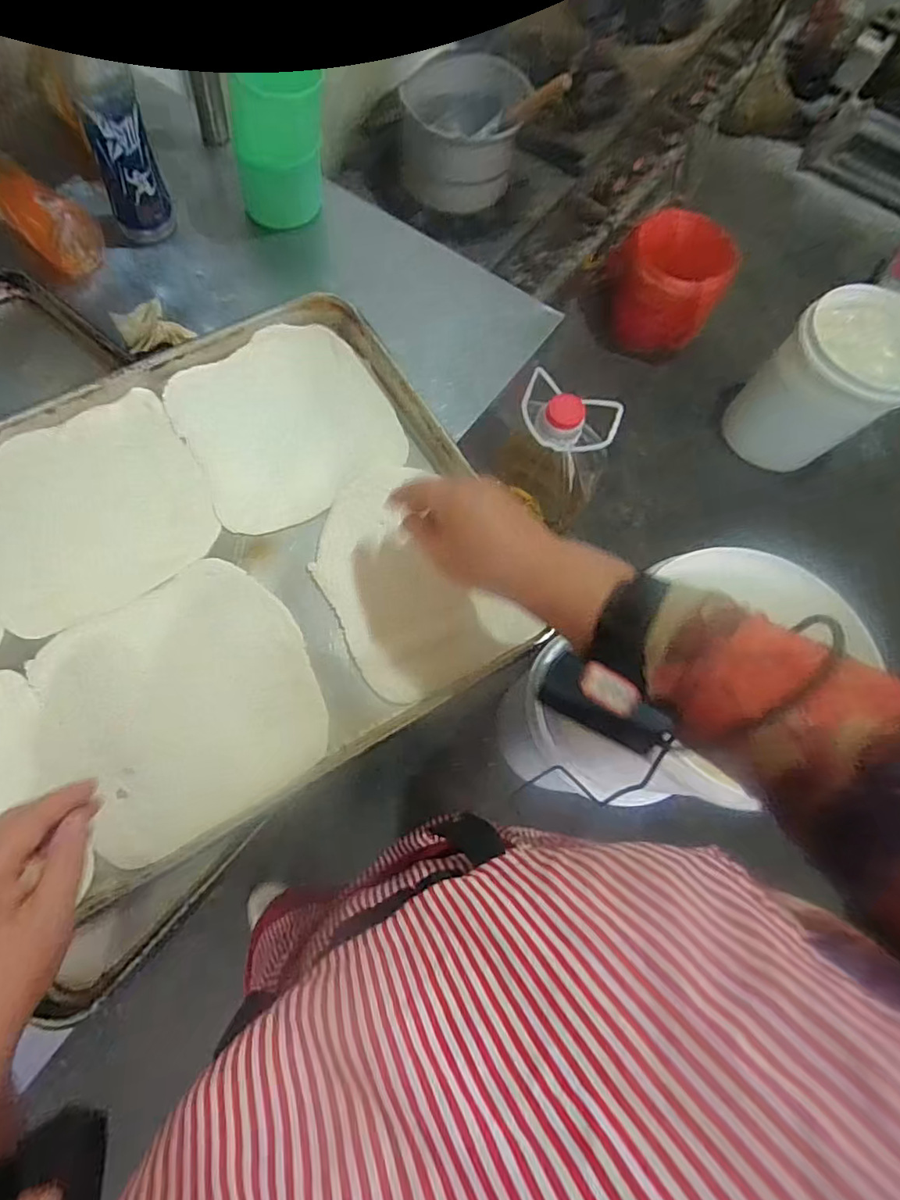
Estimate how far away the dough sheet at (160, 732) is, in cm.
44.6
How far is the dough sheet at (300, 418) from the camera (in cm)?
52.5
